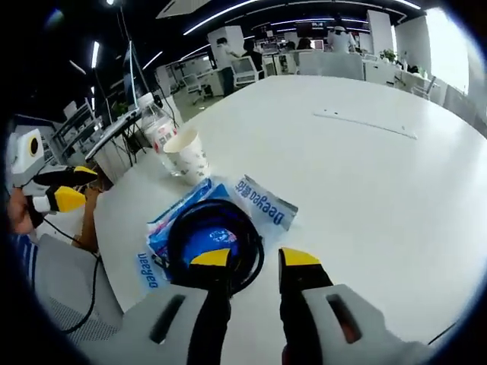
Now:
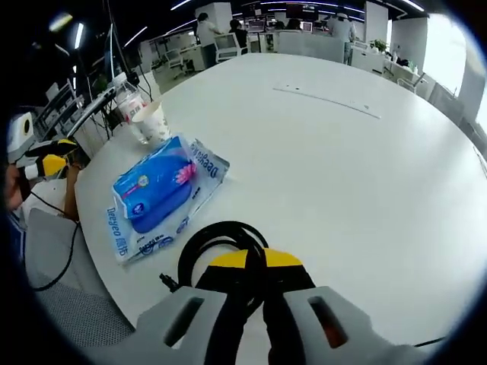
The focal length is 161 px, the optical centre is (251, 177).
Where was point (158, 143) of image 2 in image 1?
[196, 177]
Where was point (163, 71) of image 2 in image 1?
[182, 96]
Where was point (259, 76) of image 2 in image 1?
[292, 100]
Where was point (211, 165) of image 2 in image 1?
[273, 210]
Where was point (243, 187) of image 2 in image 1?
[310, 232]
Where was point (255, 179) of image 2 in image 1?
[321, 223]
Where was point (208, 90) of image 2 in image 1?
[241, 116]
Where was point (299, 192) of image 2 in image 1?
[366, 232]
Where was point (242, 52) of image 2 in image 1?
[259, 76]
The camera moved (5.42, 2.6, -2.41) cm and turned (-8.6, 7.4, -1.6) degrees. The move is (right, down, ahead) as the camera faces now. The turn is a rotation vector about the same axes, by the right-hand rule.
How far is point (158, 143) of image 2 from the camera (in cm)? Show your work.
Match in image 1: (196, 177)
Lens distortion: too large to triangulate
Depth by eye ~ 27.1 cm
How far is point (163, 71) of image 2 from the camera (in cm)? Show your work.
Match in image 1: (182, 96)
Lens distortion: too large to triangulate
Depth by eye ~ 353.1 cm
